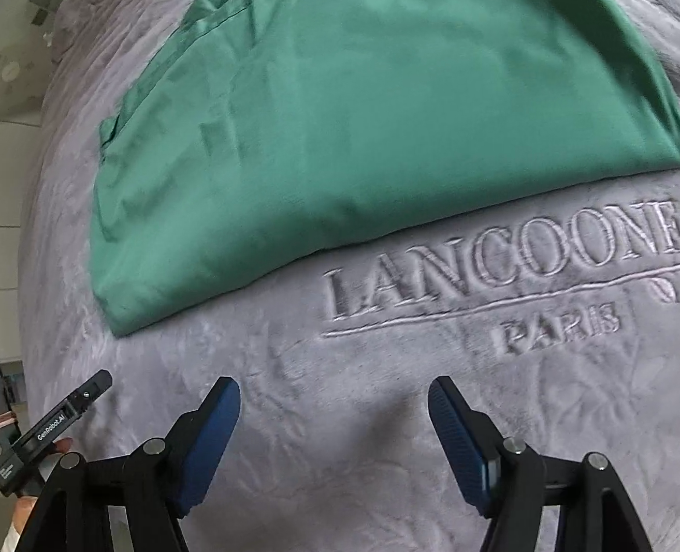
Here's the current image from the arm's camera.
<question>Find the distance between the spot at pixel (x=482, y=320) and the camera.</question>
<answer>The z-distance from the camera to the spot at pixel (x=482, y=320) is 13.2cm.</answer>
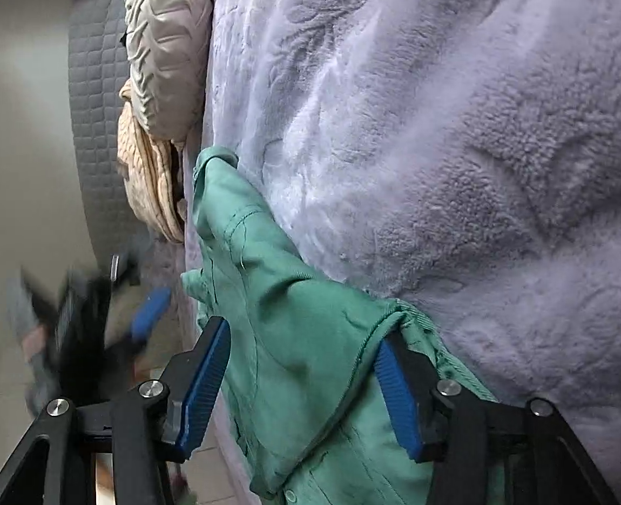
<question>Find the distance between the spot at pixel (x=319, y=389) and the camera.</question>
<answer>The z-distance from the camera to the spot at pixel (x=319, y=389) is 12.2cm.</answer>
